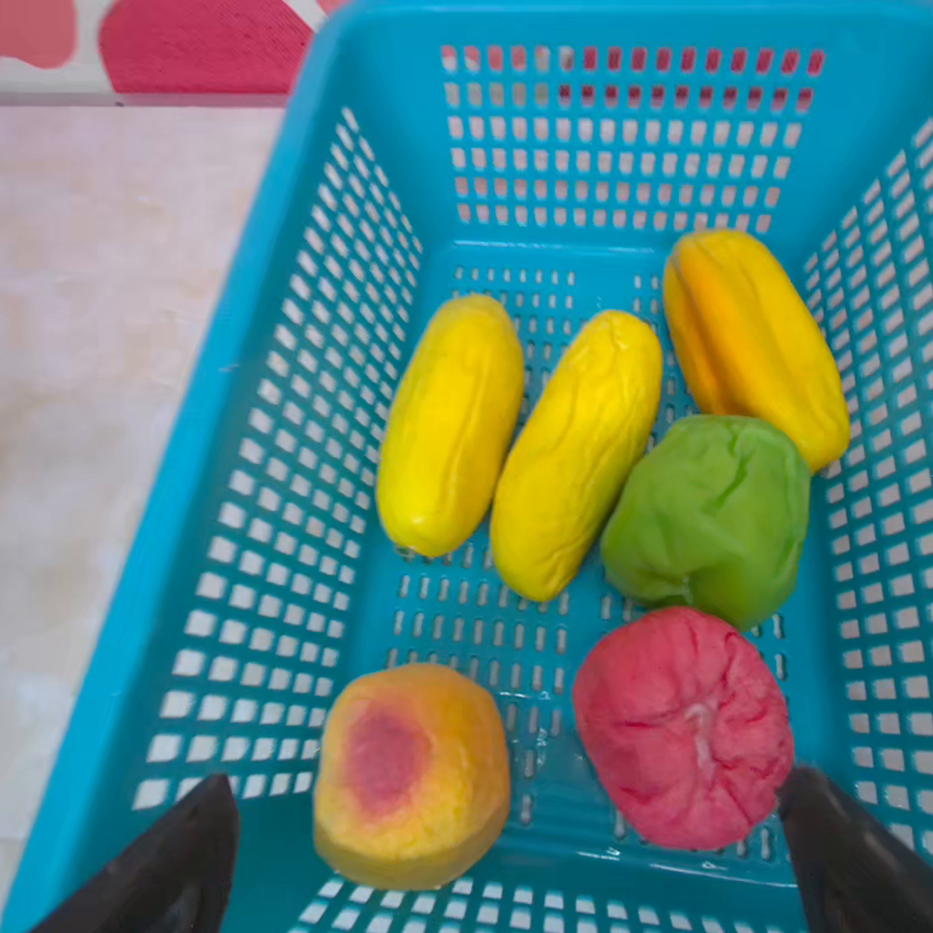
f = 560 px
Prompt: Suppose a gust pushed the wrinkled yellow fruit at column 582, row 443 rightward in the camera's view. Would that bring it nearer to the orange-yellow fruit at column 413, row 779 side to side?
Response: no

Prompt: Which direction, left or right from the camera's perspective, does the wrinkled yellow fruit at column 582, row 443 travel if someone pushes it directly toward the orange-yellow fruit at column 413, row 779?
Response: left

